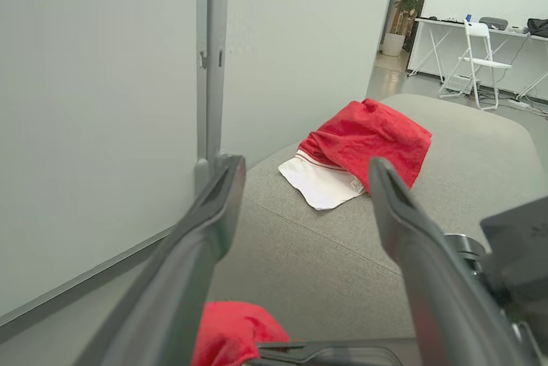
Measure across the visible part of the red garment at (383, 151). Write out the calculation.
Actual span ≈ 17.7 cm
Edge pixels: (330, 119), (418, 173)
Span in pixels = √((418 − 330)² + (173 − 119)²) = 103 px
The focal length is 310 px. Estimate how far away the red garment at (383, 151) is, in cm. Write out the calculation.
Depth = focal length × actual span ÷ span in pixels = 310 × 17.7 ÷ 103 = 53.3 cm
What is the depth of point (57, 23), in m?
0.44
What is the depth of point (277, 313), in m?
0.47
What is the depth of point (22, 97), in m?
0.43
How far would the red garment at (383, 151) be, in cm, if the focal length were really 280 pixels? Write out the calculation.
Depth = focal length × actual span ÷ span in pixels = 280 × 17.7 ÷ 103 = 48.1 cm
